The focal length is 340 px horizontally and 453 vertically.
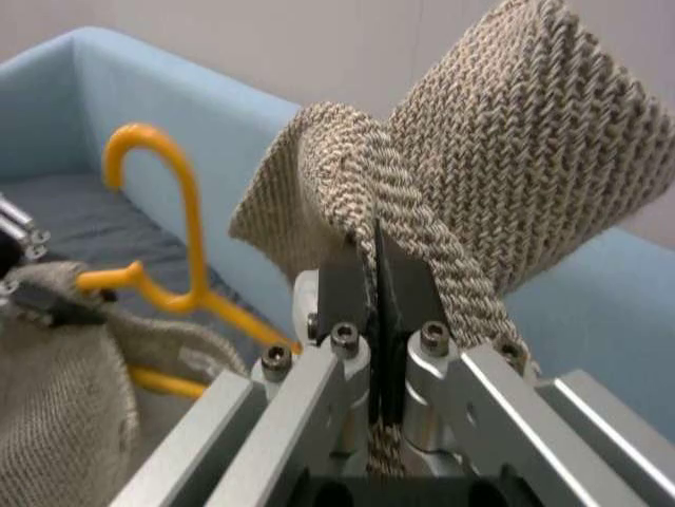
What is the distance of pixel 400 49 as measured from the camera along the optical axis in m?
0.640

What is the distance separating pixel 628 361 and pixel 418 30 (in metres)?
0.500

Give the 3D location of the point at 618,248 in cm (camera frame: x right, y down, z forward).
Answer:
(38.4, -0.7, 45.8)

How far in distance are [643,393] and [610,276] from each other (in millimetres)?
116

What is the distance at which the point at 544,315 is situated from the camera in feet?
1.595

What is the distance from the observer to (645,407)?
0.431 metres

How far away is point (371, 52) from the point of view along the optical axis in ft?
2.195

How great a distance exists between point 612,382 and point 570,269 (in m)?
0.122

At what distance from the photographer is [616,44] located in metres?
0.473

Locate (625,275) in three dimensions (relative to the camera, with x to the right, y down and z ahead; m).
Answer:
(0.377, 0.019, 0.438)

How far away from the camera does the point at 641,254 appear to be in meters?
0.452

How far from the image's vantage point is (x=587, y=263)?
0.457m

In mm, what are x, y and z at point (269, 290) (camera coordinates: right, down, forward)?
(-162, 66, 857)

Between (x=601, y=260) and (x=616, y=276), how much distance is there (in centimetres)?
2.2

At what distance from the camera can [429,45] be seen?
61.5 centimetres

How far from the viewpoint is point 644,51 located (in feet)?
1.508

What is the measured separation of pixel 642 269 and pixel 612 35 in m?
0.247
